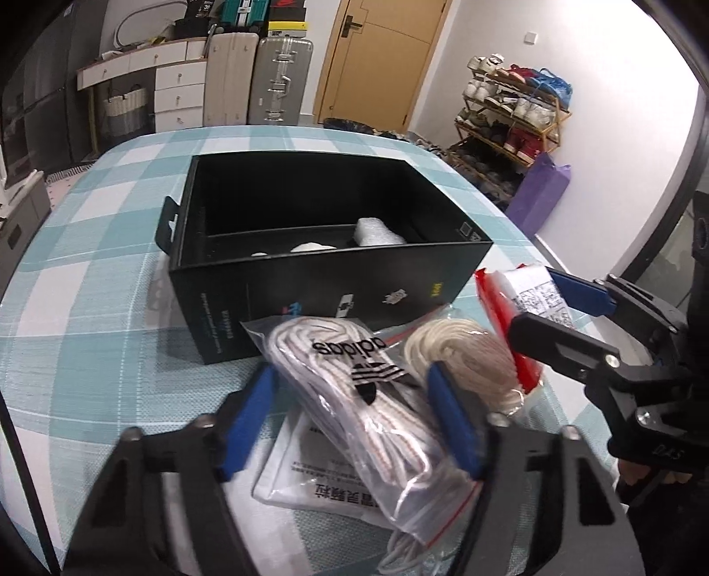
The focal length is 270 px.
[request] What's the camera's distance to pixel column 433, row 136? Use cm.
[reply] Depth: 202.6 cm.
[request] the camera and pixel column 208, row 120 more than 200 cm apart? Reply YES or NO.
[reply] NO
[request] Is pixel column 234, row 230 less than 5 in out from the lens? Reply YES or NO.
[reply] NO
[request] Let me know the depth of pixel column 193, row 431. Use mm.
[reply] Close to 63 mm.
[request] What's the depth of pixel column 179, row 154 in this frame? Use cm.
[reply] Pixel column 179, row 154 sits about 30.0 cm away.
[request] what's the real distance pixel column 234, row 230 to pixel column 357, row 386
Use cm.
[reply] It comes to 17.3 cm.
